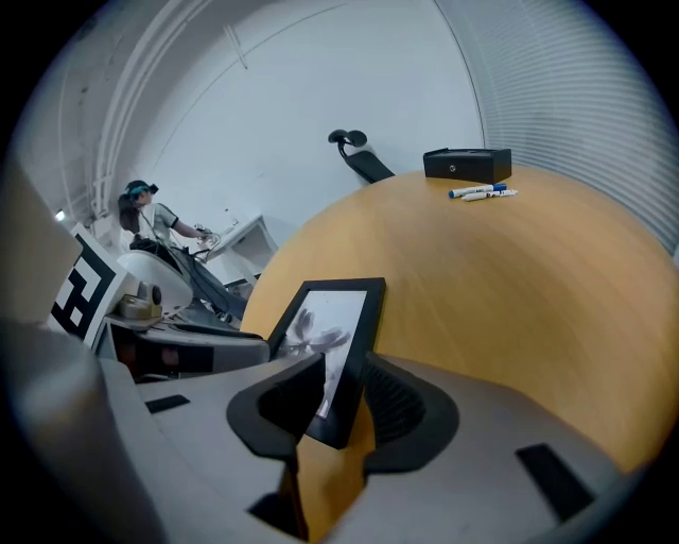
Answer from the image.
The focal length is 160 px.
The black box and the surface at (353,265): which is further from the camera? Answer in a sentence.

Checking the black box against the surface at (353,265), the farther from the camera turns out to be the black box.

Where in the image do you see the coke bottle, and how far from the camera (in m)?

I can't tell, because I don't see any coke bottle.

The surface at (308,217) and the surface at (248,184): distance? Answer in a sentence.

The estimated distance from the surface at (248,184) to the surface at (308,217) is 0.705 m.

